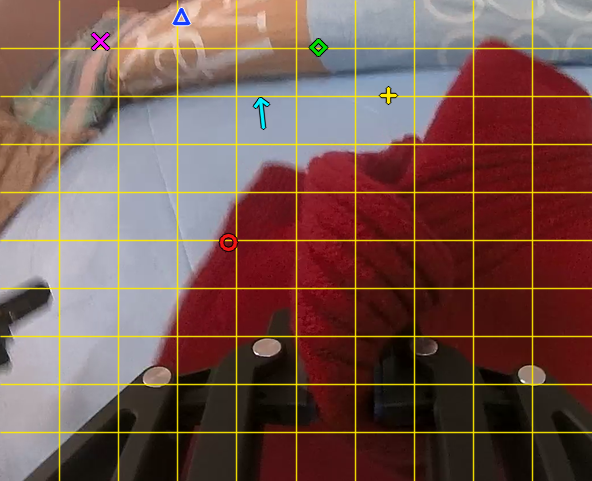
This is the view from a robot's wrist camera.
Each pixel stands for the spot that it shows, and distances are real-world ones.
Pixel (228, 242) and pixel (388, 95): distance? around 0.309 metres
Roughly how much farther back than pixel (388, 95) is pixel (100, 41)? around 0.405 metres
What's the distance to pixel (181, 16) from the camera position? around 0.615 metres
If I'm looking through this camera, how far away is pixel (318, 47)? around 0.496 metres
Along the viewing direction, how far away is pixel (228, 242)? around 0.262 metres
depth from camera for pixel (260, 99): around 0.545 metres
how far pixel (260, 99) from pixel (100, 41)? around 0.715 metres
